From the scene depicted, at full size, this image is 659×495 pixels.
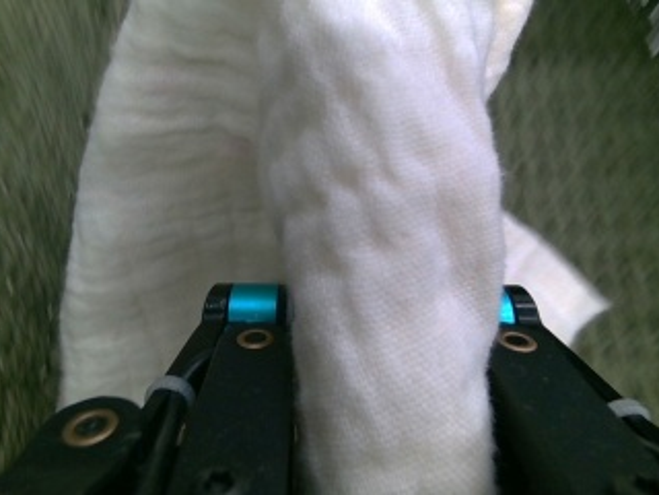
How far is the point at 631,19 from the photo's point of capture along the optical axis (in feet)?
0.707

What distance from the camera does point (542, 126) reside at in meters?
0.191

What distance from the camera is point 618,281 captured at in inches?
6.67

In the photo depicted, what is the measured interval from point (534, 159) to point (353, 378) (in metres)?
0.155

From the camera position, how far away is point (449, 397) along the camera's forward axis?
62mm

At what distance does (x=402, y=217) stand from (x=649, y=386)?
0.143 m

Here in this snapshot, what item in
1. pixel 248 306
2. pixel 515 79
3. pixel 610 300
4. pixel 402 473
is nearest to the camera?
pixel 402 473

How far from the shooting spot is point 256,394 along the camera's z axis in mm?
63

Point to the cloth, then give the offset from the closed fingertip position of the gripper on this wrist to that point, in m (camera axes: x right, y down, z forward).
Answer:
(388, 287), offset (0.002, -0.002, -0.050)

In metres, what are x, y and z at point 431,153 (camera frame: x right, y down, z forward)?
(0.015, -0.014, 0.066)

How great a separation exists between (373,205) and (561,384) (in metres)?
0.038

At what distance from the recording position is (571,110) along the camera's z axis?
7.69 inches

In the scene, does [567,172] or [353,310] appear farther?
[567,172]

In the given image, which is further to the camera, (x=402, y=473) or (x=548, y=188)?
(x=548, y=188)

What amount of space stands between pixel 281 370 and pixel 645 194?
182mm

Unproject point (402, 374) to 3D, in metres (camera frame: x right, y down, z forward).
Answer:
(0.010, 0.017, 0.062)

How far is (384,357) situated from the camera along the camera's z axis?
0.062m

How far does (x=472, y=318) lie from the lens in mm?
67
